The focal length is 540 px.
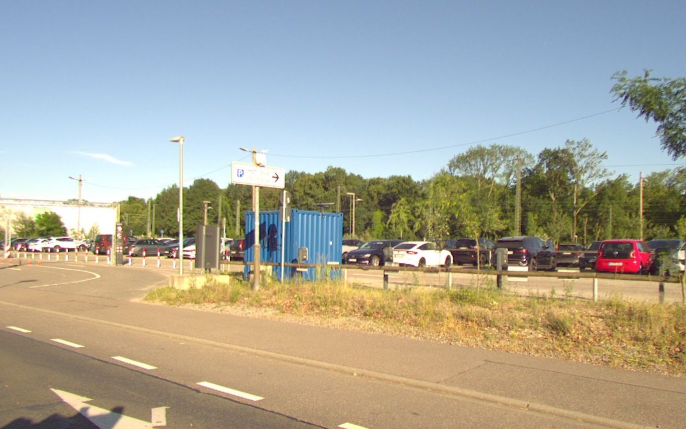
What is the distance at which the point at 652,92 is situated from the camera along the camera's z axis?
9052mm

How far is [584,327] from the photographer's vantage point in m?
7.70

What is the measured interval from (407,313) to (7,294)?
514 inches

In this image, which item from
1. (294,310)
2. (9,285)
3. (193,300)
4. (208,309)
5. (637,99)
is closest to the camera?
(637,99)

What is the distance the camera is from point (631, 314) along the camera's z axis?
7.90 m

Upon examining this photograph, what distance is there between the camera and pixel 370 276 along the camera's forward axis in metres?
21.6

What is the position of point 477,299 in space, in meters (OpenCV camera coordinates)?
(2.41, 1.47, 9.61)

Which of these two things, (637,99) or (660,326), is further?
(637,99)

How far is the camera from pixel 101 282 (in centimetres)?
1935

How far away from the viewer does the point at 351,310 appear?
10604 mm

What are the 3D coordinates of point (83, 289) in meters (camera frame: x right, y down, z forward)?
(-8.39, 2.35, 17.27)

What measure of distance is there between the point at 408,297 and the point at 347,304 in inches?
51.9

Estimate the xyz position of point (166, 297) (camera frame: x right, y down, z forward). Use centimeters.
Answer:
(-463, 212, 1399)

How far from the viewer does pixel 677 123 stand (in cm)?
898

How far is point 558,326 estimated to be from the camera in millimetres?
8008

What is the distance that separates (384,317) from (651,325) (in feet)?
13.8

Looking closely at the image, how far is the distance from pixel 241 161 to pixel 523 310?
7.55 metres

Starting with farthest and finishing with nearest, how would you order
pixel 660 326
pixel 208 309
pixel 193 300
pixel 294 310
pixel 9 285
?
pixel 9 285 > pixel 193 300 > pixel 208 309 > pixel 294 310 > pixel 660 326

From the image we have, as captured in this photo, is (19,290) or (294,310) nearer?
(294,310)

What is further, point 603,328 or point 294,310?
point 294,310

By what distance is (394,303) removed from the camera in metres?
10.3

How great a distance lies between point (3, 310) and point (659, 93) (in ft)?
45.1

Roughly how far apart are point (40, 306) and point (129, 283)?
19.4 feet
